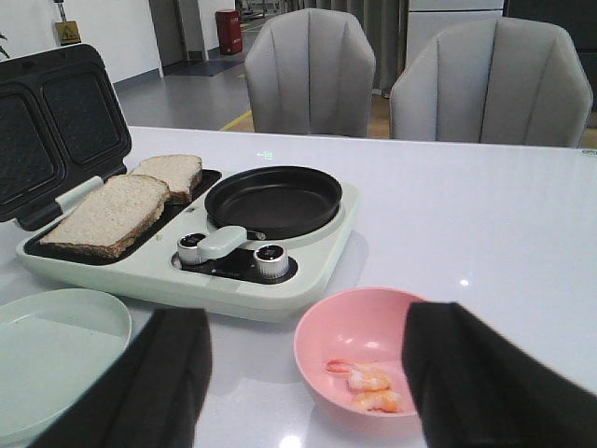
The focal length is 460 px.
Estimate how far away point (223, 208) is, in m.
0.565
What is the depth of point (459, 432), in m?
0.072
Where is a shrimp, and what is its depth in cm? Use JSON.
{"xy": [366, 377], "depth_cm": 36.7}
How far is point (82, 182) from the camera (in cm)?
61.7
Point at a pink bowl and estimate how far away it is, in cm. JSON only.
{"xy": [357, 324], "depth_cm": 40.6}
